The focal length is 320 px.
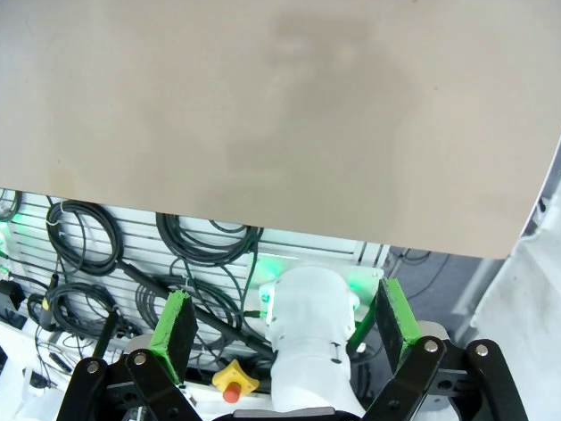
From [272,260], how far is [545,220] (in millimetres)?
1315

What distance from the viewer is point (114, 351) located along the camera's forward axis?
737mm

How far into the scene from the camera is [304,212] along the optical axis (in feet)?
1.133

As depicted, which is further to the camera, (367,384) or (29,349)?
(367,384)

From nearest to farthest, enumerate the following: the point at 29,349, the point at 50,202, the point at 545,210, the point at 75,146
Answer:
the point at 75,146 → the point at 50,202 → the point at 29,349 → the point at 545,210

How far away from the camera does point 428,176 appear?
31.4cm

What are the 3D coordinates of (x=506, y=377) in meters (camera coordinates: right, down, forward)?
(0.068, 0.050, 0.071)

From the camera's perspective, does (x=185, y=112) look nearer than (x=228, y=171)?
Yes

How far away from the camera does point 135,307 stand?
65.8cm

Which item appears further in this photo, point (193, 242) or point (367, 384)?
point (367, 384)

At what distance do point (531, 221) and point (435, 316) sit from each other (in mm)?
765

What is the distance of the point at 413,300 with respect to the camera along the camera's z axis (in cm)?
158.3

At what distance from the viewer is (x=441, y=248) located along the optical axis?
357 millimetres

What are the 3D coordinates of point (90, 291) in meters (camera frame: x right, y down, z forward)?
(-0.419, 0.175, 0.613)

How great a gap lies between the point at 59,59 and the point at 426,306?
71.96 inches

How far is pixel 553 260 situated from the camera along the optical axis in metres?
1.002

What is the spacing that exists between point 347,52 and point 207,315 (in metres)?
0.531

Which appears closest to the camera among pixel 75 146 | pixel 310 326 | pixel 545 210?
pixel 75 146

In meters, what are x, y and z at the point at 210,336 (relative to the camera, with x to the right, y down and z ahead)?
(-0.157, 0.281, 0.673)

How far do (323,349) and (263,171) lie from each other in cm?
25.8

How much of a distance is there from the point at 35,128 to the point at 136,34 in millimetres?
185

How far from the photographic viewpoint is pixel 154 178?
1.102 feet

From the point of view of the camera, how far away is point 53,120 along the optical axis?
306mm
